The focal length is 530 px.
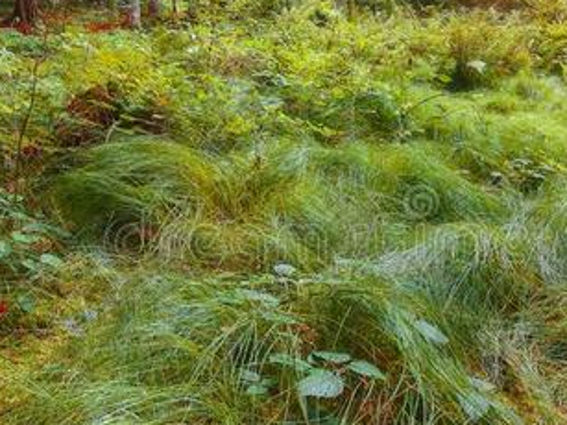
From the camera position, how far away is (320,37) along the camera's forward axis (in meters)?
6.42

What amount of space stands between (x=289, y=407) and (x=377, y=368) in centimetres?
26

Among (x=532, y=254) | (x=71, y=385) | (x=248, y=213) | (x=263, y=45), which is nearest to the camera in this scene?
(x=71, y=385)

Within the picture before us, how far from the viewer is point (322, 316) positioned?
1.66m

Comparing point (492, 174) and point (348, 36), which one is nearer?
point (492, 174)

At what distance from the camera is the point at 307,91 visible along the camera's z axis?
14.9ft

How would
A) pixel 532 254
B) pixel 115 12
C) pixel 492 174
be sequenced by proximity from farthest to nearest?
pixel 115 12, pixel 492 174, pixel 532 254

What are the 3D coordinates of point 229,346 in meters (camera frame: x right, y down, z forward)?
(-0.15, 0.39, 1.56)

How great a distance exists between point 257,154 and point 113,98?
1.07 metres

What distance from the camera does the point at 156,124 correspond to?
11.5 ft

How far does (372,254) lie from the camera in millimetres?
2430

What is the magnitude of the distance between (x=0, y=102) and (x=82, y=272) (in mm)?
1346

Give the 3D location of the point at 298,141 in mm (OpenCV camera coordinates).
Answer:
(114, -489, 3653)

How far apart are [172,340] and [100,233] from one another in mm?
1234

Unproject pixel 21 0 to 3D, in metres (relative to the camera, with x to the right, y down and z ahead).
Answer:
(-4.20, -3.43, 9.12)

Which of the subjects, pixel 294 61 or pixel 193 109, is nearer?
pixel 193 109

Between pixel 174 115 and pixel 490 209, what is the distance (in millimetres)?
2054

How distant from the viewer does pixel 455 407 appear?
56.0 inches

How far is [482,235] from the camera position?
230cm

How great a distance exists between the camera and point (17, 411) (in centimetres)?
133

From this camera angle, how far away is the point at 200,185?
2.86m

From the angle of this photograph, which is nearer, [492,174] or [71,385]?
[71,385]

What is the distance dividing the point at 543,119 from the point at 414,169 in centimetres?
213
